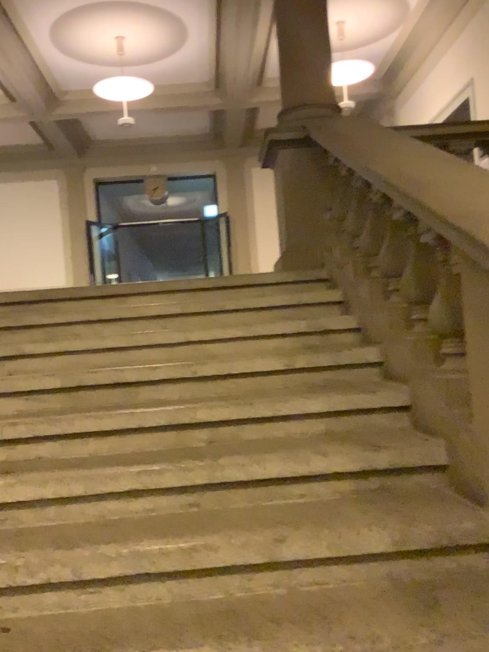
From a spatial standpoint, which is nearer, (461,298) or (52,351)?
(461,298)

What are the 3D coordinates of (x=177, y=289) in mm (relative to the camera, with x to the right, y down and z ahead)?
(-368, -201, 3634)

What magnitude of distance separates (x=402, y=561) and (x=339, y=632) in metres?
0.36

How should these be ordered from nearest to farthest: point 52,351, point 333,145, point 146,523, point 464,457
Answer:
point 146,523, point 464,457, point 52,351, point 333,145

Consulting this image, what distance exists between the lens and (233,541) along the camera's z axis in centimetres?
177

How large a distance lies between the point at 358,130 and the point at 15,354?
2020 mm

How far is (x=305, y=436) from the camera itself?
2.32 m

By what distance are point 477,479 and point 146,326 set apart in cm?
177

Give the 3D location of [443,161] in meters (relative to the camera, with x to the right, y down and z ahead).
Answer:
(0.76, -0.63, 2.57)

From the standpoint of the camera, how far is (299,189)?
412 cm

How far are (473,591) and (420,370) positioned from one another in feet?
3.11

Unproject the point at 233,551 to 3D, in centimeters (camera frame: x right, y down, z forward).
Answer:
(-3, 60, 174)

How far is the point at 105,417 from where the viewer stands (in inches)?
96.8

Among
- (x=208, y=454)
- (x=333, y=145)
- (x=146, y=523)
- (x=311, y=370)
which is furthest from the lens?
(x=333, y=145)

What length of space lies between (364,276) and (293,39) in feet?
6.41

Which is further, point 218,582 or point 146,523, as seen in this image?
point 146,523

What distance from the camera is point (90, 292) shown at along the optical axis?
378cm

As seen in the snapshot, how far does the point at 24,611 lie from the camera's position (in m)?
1.68

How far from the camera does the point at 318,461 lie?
2165 millimetres

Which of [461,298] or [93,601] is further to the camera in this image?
[461,298]

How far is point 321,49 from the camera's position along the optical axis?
443cm

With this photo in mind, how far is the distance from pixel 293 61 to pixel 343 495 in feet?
10.6

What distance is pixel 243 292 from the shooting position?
3599mm
